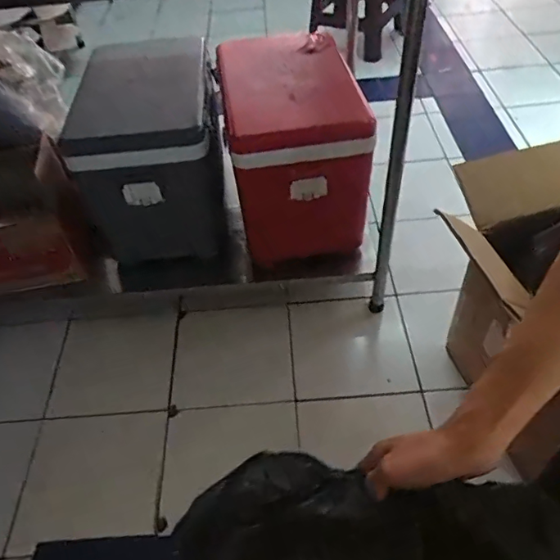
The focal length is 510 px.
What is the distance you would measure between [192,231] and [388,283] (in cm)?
53.5

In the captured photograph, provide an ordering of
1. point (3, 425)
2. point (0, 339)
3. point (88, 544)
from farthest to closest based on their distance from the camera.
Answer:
1. point (0, 339)
2. point (3, 425)
3. point (88, 544)

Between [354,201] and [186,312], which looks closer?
[354,201]

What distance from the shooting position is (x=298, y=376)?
127.3 cm

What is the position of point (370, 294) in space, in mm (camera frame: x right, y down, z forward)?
(239, 38, 1359)

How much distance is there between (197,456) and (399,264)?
658 mm

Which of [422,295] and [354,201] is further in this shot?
[422,295]

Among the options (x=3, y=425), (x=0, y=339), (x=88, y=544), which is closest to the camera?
(x=88, y=544)

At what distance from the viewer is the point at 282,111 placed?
1.494 m

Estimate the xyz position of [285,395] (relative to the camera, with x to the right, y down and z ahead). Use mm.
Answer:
(13, 278, 1244)

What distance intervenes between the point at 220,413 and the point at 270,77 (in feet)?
2.867

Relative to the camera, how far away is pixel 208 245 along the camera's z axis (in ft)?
4.705

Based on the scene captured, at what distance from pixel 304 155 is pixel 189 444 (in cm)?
71.6

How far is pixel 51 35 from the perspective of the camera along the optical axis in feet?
7.785

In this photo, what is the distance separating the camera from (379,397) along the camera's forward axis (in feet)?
4.089

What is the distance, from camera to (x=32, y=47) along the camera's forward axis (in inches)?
52.58

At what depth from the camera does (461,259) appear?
1.237 metres

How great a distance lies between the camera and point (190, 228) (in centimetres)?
136.1

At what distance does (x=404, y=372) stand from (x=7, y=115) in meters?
1.186

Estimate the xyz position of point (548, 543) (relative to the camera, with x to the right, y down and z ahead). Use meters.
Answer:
(0.220, 0.216, 0.421)

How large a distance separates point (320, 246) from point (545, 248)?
578 mm

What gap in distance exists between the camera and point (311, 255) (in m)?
1.314

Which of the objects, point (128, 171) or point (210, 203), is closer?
point (128, 171)
